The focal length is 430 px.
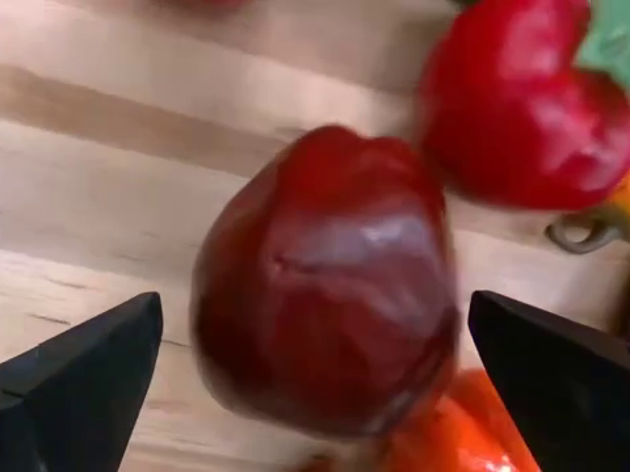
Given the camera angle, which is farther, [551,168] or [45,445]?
[551,168]

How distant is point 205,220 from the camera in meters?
0.15

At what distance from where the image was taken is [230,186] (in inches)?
5.96

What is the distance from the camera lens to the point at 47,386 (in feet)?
0.20

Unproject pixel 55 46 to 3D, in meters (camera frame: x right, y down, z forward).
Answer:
(-0.089, -0.065, 0.138)

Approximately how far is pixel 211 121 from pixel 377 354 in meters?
0.10

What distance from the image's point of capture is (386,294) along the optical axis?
9.2 centimetres

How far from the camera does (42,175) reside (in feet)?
0.46

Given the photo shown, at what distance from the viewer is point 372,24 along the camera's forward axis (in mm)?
160

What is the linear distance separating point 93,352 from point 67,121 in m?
0.10

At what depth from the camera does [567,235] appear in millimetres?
177

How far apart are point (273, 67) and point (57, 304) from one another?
113 millimetres

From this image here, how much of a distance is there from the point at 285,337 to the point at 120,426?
0.123 ft

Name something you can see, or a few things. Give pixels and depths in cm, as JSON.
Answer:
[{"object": "dark red apple", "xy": [324, 283], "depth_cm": 8.9}, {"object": "red pepper", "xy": [519, 97], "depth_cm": 11.9}]

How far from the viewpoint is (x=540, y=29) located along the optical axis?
0.12m

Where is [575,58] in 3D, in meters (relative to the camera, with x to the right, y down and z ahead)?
(0.066, -0.045, 0.113)

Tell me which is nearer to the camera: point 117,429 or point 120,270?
point 117,429

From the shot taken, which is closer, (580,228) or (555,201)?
(555,201)
